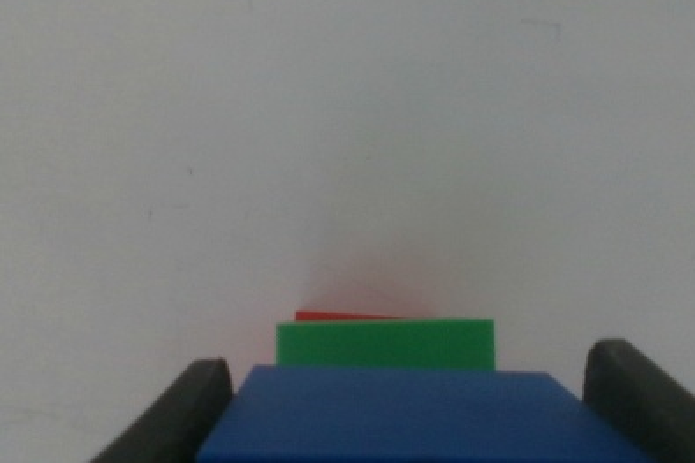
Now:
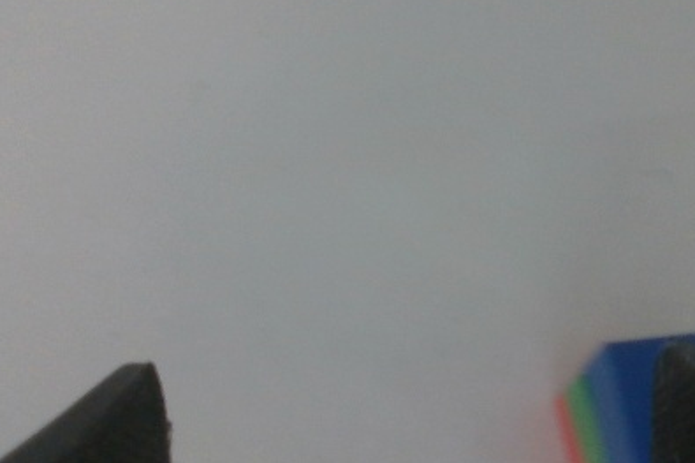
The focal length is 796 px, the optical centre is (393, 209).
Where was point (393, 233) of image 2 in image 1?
[130, 25]
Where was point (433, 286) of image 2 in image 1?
[174, 120]
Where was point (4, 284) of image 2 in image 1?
out of view
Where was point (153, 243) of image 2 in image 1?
out of view
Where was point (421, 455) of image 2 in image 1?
[93, 362]
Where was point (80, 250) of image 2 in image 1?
out of view
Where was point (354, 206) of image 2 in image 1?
out of view
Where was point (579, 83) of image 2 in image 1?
out of view
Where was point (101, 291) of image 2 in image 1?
out of view
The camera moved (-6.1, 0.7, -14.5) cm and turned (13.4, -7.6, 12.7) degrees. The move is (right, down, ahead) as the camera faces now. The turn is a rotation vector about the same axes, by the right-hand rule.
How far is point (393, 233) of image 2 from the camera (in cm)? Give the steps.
Match in image 1: (130, 25)
Lens distortion: small
Corrected for the turn = (130, 25) rotated by (-13.4, 7.6, -12.7) degrees = (234, 263)
Shift in x = 234 - 393 = -159 px
Pixels from centre = 234 - 393 = -159 px
Depth = (focal length * move right - pixels from centre * move ahead) / shift = (796 * (-6.1) - (-159) * (-14.5)) / (-159) = (-4855.6 - 2305.5) / (-159) = -7161.1 / (-159) = 45.0 cm
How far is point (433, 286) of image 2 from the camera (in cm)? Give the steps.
Match in image 1: (174, 120)
Lens distortion: small
Corrected for the turn = (174, 120) rotated by (-13.4, 7.6, -12.7) degrees = (289, 344)
Shift in x = 289 - 433 = -144 px
Pixels from centre = 289 - 393 = -104 px
Depth = (focal length * move right - pixels from centre * move ahead) / shift = (796 * (-6.1) - (-104) * (-14.5)) / (-144) = (-4855.6 - 1508) / (-144) = -6363.6 / (-144) = 44.2 cm
